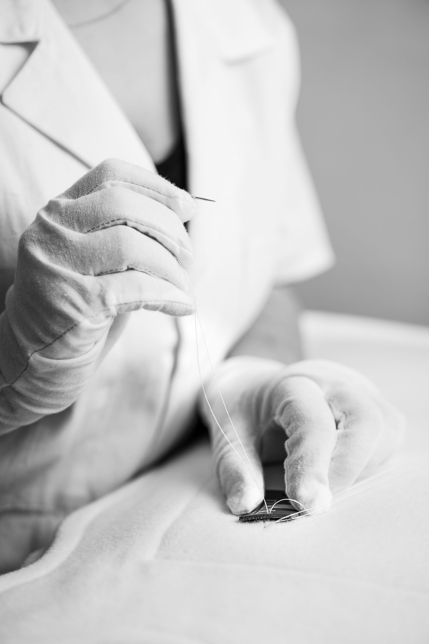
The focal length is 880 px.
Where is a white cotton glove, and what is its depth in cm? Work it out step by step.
Position in the image: (307, 426)
Opposite edges: (207, 424), (400, 431)
Apparent span = √((400 − 207)² + (431 − 424)²) = 193 px
True span ≈ 11.5 cm
Depth = focal length × true span ÷ apparent span = 880 × 11.5 ÷ 193 = 52.4 cm
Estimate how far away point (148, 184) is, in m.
0.463
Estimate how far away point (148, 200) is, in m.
0.456
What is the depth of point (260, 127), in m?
0.731
